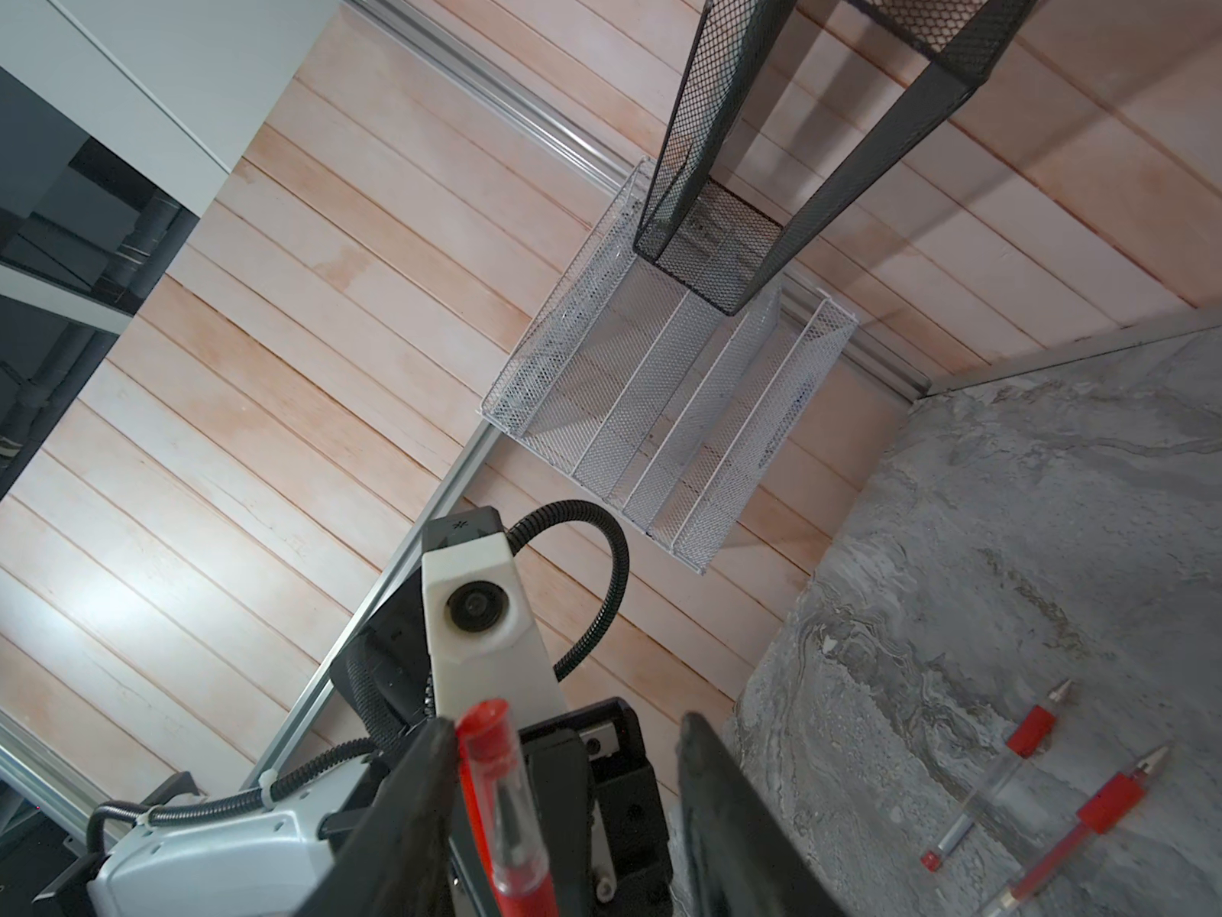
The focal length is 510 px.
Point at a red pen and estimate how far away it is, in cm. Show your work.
Location: (1034, 727)
Edges: (928, 869), (1071, 679)
Apparent size = √((1071 - 928)² + (869 - 679)²) = 238 px
True size ≈ 13.7 cm
Depth = focal length · true size / apparent size = 510 · 13.7 / 238 = 29.4 cm
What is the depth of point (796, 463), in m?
0.688
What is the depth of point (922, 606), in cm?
44.1
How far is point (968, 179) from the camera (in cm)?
44.8
